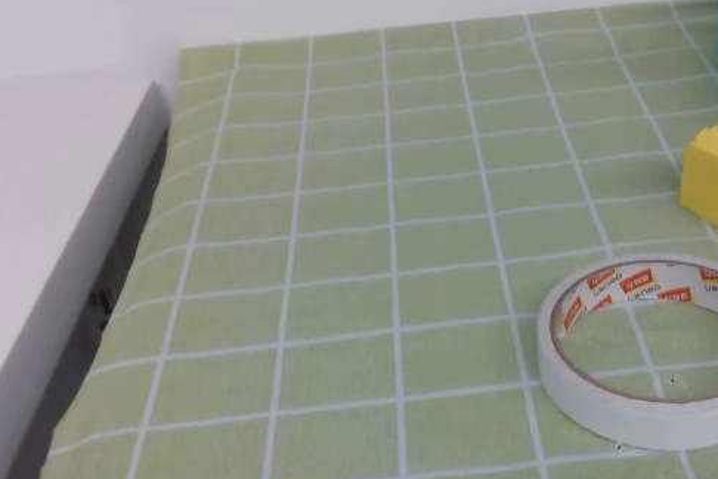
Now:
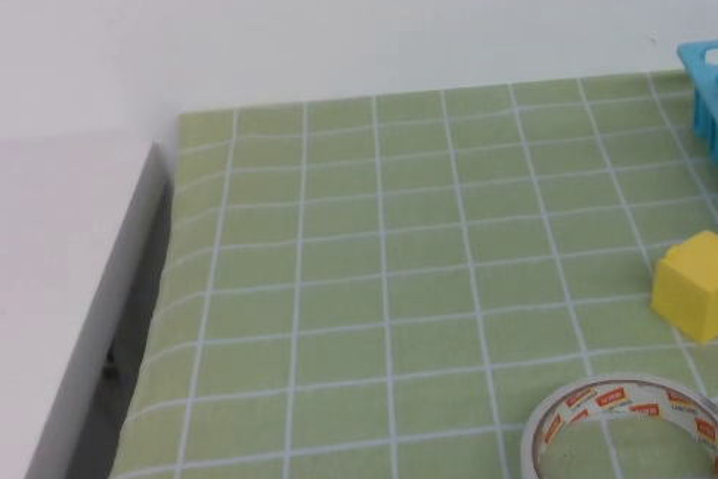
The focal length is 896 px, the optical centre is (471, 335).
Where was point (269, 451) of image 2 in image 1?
[261, 343]
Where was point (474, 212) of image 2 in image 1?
[487, 125]
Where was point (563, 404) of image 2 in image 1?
[584, 284]
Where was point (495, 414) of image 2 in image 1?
[509, 305]
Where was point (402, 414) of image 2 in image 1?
[407, 306]
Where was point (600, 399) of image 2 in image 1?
[625, 284]
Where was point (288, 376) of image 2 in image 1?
[285, 274]
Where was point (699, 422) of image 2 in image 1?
out of view
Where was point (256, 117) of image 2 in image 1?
[259, 50]
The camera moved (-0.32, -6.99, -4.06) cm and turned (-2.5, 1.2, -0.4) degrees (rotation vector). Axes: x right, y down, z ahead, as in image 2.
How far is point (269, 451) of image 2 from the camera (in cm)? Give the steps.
Match in image 1: (261, 343)
Lens distortion: small
Without the rotation = (261, 343) rotated by (2.5, -1.2, 0.4) degrees = (241, 302)
Parallax in y = 302 − 451 = -149 px
Pixels from centre = 302 − 335 = -33 px
Depth = (focal length × move down − pixels from centre × move ahead) ÷ parallax = (896 × (-6.99) − (-33) × (-4.06)) ÷ (-149) = (-6263.04 − 133.98) ÷ (-149) = -6397.02 ÷ (-149) = 42.9 cm
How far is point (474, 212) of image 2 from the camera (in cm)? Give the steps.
Match in image 1: (487, 125)
Lens distortion: small
Without the rotation = (487, 125) rotated by (2.5, -1.2, 0.4) degrees = (470, 83)
Parallax in y = 83 − 212 = -129 px
Pixels from centre = 83 − 335 = -252 px
Depth = (focal length × move down − pixels from centre × move ahead) ÷ parallax = (896 × (-6.99) − (-252) × (-4.06)) ÷ (-129) = (-6263.04 − 1023.12) ÷ (-129) = -7286.16 ÷ (-129) = 56.5 cm
